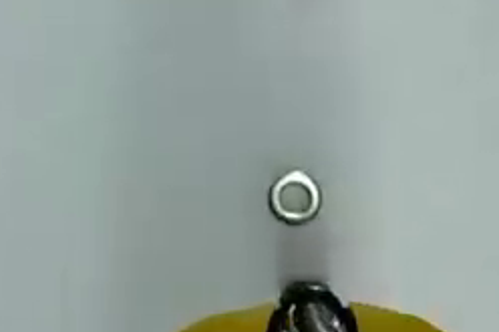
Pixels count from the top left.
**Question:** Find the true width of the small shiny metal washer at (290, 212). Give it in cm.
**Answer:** 1.9 cm

